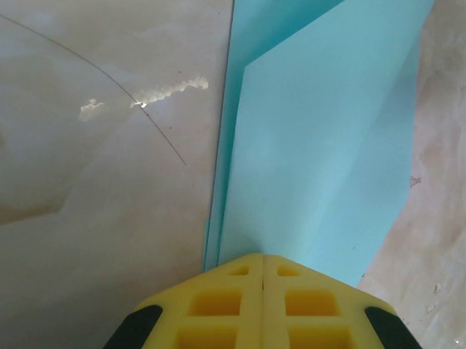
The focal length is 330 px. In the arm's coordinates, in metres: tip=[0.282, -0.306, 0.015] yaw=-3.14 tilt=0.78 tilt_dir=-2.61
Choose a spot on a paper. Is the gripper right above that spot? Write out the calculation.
Paper: at (333, 116)
Spot straight below the gripper: (256, 267)
Error right in the picture: about 0.029 m
Error up in the picture: about 0.045 m
Picture right, in the arm's axes = (cos(yaw), sin(yaw)) = (cos(-3.14), sin(-3.14)) = (-1.000, -0.002)
Picture up, in the arm's axes = (-sin(yaw), cos(yaw)) = (0.002, -1.000)
Move = error right * picture right + error up * picture up = 0.029 * (-1.000, -0.002) + 0.045 * (0.002, -1.000) = (-0.029, -0.045) m
New position = tip + move = (0.282, -0.306) + (-0.029, -0.045) = (0.253, -0.351) m
Length of the move = sqrt((-0.029)^2 + (-0.045)^2) = 0.054 m
Lined up (within 0.02 m)? 0.054 >= 0.02, so no
